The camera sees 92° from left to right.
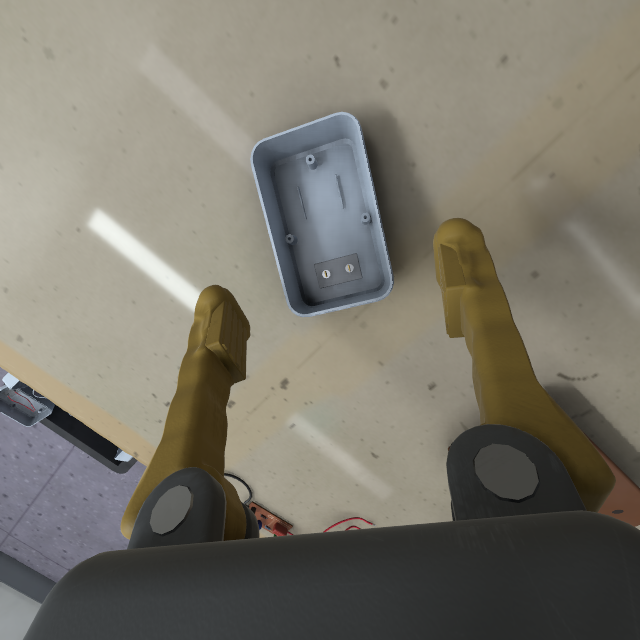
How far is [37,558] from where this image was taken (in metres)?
1.749

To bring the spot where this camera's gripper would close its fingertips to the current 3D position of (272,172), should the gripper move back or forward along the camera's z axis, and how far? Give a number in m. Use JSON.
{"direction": "forward", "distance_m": 0.055}

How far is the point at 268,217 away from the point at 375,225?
61 millimetres

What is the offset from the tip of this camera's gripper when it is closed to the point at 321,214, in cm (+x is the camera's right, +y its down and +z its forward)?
(-0.4, -4.9, 5.5)

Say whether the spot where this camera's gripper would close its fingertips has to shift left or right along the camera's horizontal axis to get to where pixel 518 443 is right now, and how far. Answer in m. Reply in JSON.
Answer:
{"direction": "right", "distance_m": 0.029}

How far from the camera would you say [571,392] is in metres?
0.227

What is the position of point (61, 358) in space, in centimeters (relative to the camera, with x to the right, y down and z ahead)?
(-22.5, 3.4, 26.6)

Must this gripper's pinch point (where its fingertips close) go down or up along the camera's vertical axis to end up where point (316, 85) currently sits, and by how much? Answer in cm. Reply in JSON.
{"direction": "up", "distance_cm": 11.8}

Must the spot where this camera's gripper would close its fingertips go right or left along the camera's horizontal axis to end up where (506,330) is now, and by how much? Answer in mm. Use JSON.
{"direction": "right", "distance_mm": 41}

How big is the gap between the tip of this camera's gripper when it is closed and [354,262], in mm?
60

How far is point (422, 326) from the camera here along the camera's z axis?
0.723 ft

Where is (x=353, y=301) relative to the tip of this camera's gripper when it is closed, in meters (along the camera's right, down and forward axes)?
(0.014, 0.006, 0.042)

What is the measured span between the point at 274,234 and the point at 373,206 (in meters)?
0.057

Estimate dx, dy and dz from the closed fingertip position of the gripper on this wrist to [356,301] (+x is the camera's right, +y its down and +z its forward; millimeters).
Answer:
(16, 6, 39)

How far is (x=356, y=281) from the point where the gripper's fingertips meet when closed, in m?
0.061

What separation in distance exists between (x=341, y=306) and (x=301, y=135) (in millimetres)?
96

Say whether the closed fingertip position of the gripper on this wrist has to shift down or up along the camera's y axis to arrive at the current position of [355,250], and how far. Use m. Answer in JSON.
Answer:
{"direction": "up", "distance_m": 0.027}

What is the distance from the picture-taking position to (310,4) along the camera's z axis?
0.531ft

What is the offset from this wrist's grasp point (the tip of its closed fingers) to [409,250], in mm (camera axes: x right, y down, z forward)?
(54, -30, 67)

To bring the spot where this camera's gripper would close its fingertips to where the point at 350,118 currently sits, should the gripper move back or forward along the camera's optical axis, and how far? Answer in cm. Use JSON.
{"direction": "forward", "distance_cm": 2.1}
